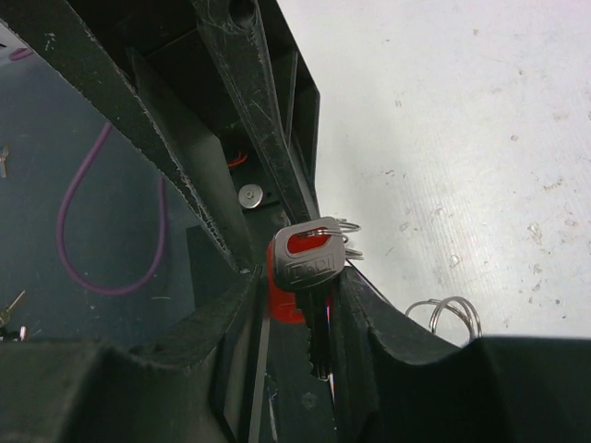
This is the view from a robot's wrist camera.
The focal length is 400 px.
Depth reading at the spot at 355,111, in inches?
18.1
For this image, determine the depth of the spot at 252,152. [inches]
18.4
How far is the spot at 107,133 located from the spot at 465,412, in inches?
23.6
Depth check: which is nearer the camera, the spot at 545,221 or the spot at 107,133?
spot at 545,221
